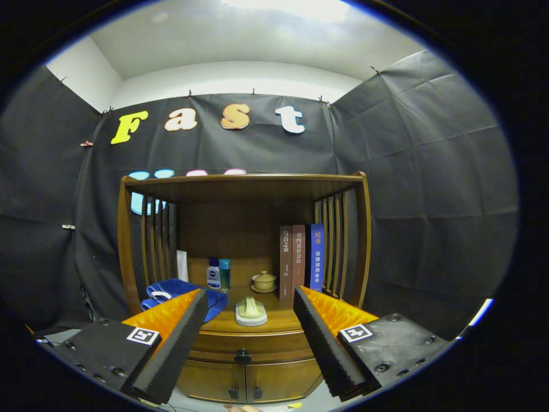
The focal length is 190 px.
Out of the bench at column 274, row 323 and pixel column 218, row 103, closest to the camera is the bench at column 274, row 323.
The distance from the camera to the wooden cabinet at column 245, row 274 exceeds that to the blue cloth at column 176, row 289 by 25 cm.
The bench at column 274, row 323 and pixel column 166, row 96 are 178 cm apart.
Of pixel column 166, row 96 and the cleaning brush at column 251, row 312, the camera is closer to the cleaning brush at column 251, row 312.
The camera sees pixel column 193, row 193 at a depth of 48 cm.
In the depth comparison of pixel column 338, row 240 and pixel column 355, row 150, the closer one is pixel column 338, row 240.
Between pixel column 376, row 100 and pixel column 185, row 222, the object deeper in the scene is pixel column 376, row 100.
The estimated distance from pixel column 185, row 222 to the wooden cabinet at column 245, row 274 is 33 cm.
